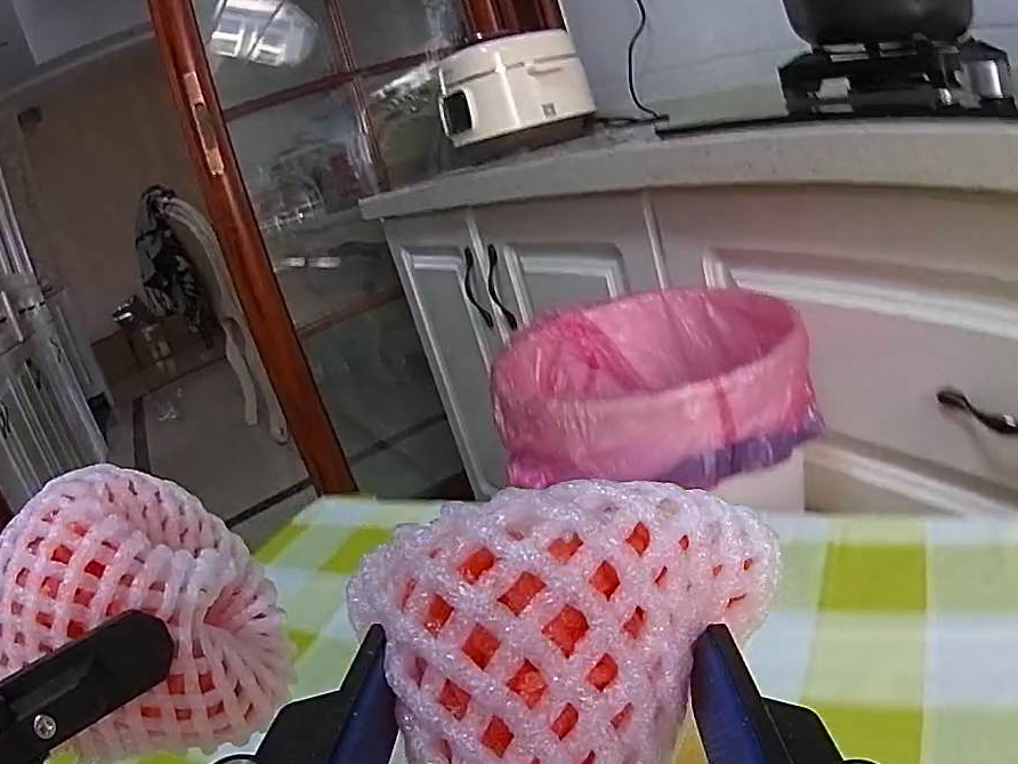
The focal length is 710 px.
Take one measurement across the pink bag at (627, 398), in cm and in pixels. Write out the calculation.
Actual span ≈ 22.1 cm
Edges: (495, 420), (808, 369)
Span in pixels = √((808 - 495)² + (420 - 369)²) = 317 px
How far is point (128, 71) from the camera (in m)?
3.877
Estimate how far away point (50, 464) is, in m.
1.901
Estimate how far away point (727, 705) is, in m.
0.098
